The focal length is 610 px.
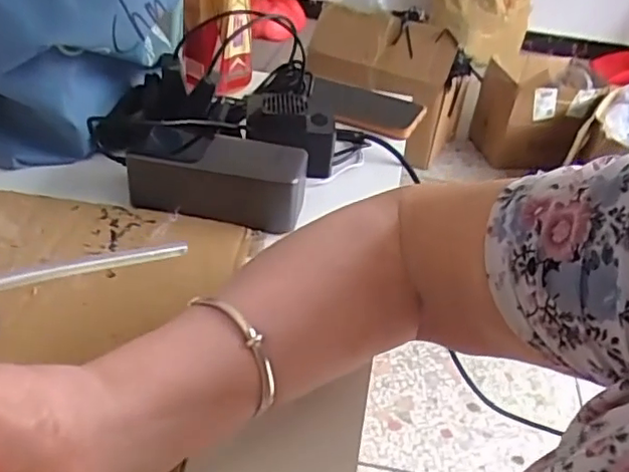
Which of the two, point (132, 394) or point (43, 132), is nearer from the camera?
point (132, 394)

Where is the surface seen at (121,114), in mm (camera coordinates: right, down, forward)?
(-163, -102, 516)

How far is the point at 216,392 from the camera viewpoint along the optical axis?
0.855 feet

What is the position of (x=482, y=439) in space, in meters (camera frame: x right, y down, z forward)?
(0.355, 0.429, 1.291)

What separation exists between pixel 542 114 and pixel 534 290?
2035 mm

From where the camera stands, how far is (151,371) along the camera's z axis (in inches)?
9.81

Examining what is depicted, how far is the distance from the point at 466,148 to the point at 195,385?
2.19m

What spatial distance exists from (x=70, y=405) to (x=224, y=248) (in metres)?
0.23

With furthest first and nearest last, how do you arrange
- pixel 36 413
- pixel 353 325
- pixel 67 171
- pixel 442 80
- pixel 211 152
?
1. pixel 442 80
2. pixel 67 171
3. pixel 211 152
4. pixel 353 325
5. pixel 36 413

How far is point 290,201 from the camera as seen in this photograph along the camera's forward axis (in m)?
0.46

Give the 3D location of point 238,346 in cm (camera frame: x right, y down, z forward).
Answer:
(-3.3, 4.8, 26.7)

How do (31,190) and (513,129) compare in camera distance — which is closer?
(31,190)

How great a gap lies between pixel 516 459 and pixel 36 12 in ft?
3.92

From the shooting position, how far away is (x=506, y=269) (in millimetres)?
275

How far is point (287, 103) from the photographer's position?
53.2 centimetres

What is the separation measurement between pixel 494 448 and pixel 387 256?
1113 millimetres

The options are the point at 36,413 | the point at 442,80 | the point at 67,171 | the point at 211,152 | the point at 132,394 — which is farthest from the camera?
the point at 442,80

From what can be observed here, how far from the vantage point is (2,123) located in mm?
504

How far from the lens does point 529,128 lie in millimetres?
2149

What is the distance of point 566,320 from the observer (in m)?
0.25

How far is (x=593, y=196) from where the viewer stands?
252mm

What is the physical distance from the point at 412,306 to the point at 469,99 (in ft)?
6.78

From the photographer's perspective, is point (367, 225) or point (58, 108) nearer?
point (367, 225)
